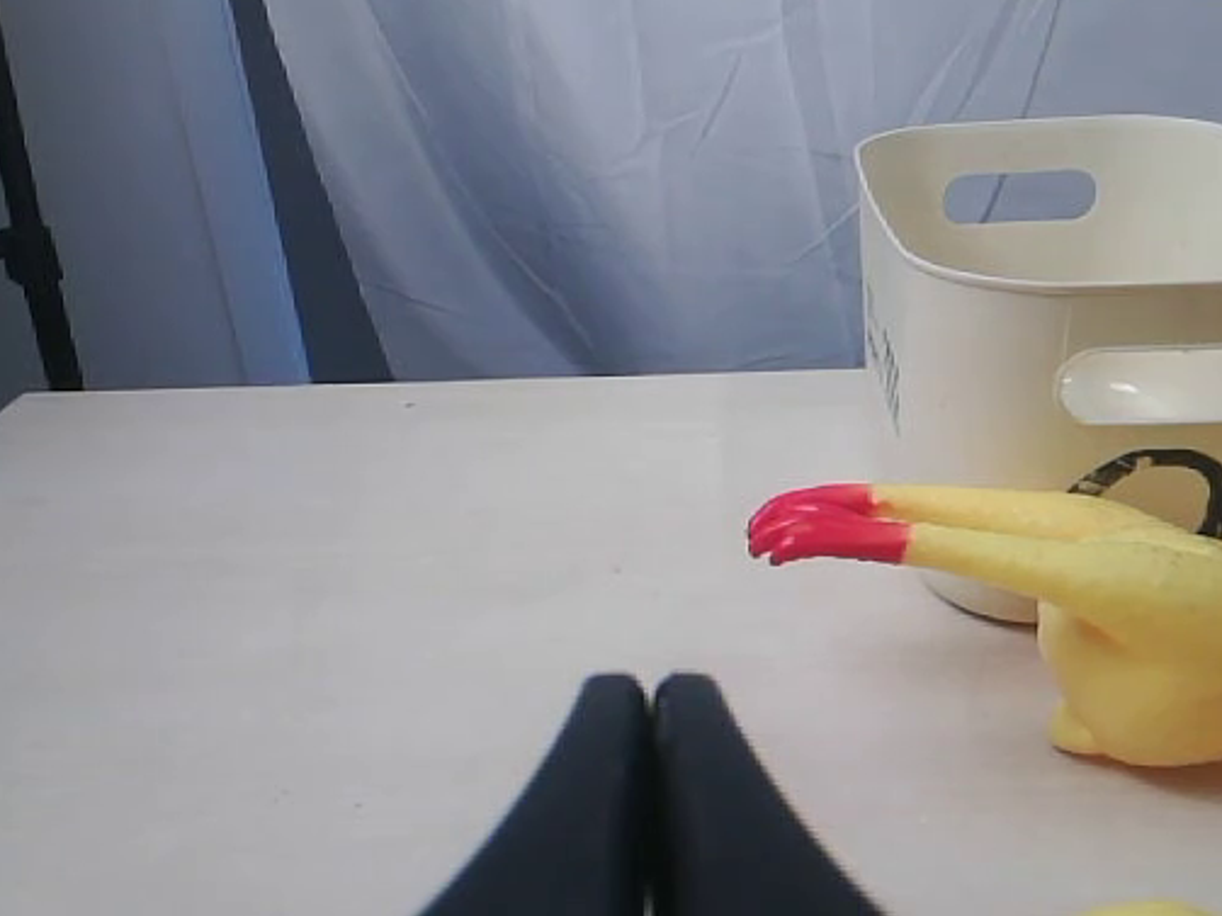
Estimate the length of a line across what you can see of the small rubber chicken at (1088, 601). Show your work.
True size ≈ 8.3 cm
Opposite edges: (1059, 747), (1108, 502)
Apparent size = √((1108 − 1059)² + (747 − 502)²) = 250 px
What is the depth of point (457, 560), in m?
0.543
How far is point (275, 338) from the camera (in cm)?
108.4
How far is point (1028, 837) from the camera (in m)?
0.375
